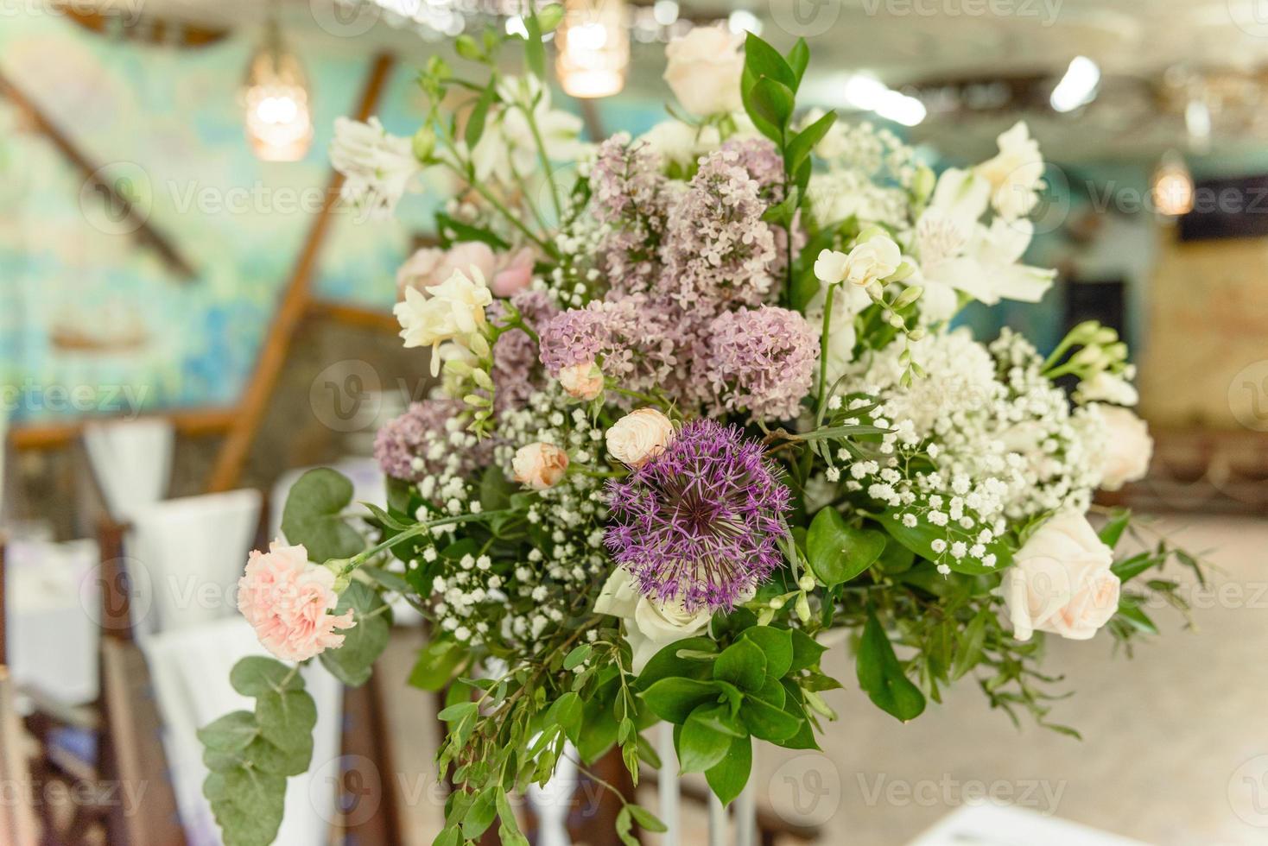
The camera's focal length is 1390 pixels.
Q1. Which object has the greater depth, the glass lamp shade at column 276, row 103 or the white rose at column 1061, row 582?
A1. glass lamp shade

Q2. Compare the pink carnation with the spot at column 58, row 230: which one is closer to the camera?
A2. pink carnation

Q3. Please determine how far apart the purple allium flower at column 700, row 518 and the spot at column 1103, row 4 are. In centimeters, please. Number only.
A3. 343.2

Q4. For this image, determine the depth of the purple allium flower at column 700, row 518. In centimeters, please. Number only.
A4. 64.8

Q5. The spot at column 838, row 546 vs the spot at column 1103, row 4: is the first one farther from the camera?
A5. no

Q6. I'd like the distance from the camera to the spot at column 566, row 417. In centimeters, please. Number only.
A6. 75.6

